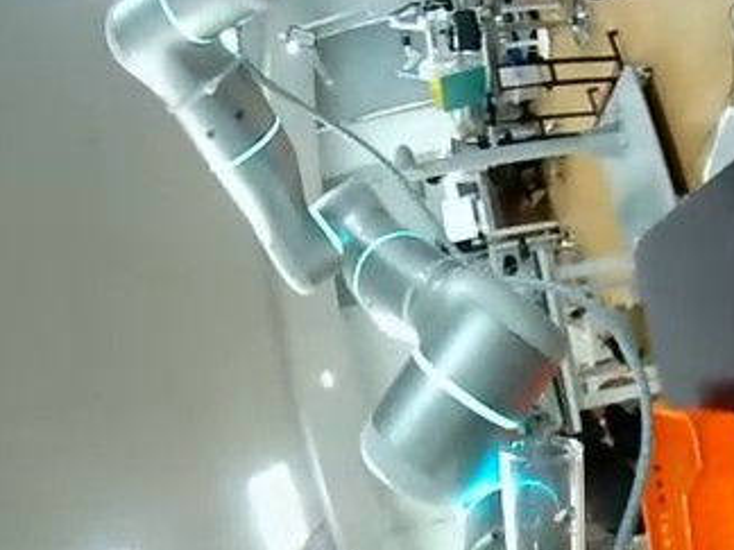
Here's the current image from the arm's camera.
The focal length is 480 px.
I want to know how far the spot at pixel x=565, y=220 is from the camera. 444.0 centimeters.
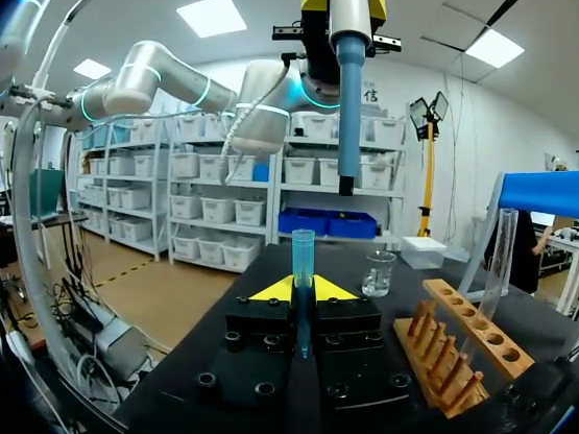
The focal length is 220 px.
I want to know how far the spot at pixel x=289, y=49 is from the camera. 212.8 centimeters.
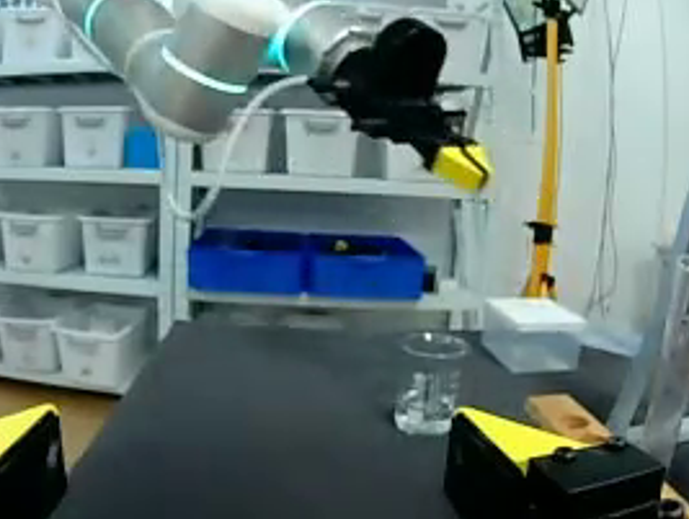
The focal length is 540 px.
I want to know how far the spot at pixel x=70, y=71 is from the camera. 178.9 centimeters.
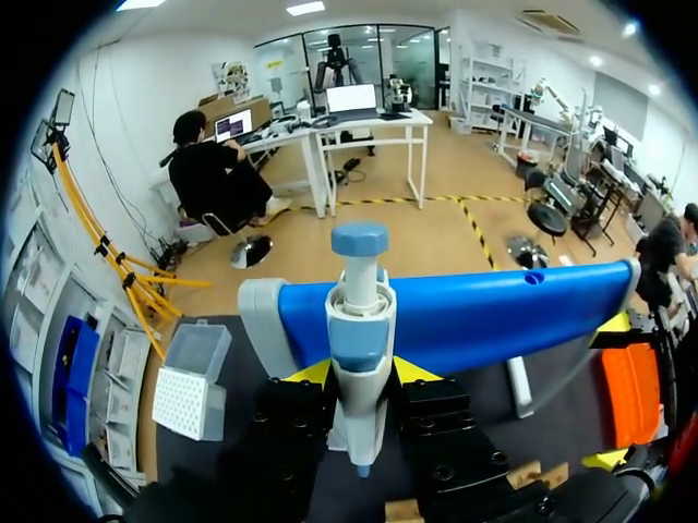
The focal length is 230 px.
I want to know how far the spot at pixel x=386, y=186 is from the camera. 207.4 centimeters.
